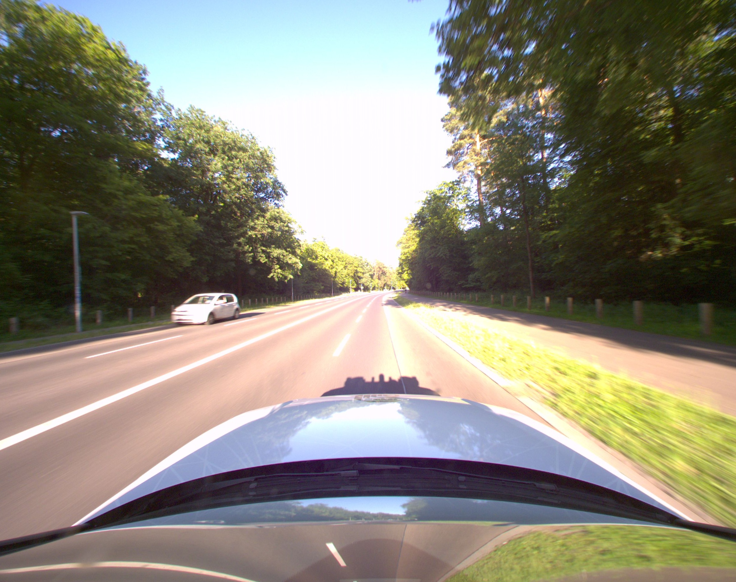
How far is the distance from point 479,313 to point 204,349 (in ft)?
41.9

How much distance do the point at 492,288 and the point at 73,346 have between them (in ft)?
87.7

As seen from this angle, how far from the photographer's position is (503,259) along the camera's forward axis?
860 inches

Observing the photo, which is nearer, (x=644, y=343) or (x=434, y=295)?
(x=644, y=343)

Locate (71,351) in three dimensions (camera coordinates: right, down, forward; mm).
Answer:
(-8063, 1623, 7355)

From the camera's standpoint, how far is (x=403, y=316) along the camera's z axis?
1528cm

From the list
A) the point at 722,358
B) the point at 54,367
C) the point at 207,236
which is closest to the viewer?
the point at 722,358

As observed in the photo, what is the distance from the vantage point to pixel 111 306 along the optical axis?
1599 cm

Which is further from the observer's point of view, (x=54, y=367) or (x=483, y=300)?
(x=483, y=300)

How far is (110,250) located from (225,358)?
14.5m

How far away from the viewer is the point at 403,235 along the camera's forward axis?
56478 millimetres

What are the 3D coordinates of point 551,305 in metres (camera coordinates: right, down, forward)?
(9.30, 0.83, 14.34)

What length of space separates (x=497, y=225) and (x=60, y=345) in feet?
78.0

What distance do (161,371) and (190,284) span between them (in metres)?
28.2

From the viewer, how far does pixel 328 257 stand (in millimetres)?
73198

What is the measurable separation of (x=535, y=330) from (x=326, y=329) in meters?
7.27

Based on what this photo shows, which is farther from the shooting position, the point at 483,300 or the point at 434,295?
the point at 434,295

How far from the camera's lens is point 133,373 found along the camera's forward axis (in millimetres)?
5268

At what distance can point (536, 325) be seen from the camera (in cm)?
997

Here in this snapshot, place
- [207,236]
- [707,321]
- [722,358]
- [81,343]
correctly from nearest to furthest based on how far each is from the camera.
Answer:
[722,358] → [707,321] → [81,343] → [207,236]

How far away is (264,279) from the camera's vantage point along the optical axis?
38.5 m

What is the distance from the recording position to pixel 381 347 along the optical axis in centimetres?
718

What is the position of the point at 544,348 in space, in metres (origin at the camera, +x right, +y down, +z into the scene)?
(3.96, 1.35, 6.35)
